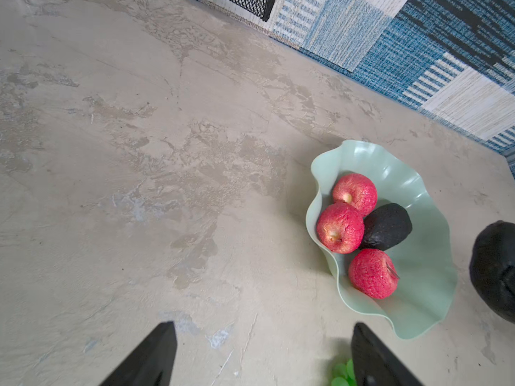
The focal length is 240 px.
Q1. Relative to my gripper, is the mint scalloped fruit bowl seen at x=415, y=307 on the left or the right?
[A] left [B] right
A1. B

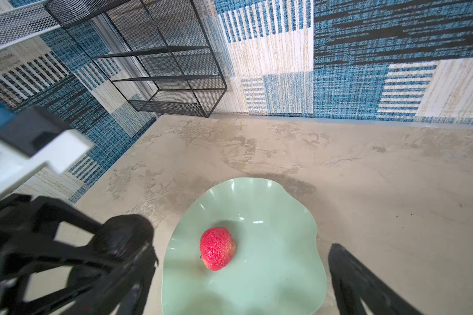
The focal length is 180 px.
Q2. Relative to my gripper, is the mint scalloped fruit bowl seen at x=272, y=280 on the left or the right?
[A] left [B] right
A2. B

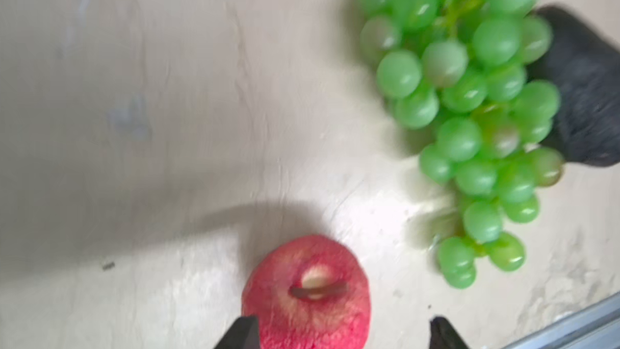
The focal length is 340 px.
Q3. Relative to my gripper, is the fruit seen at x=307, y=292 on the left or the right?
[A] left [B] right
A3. A

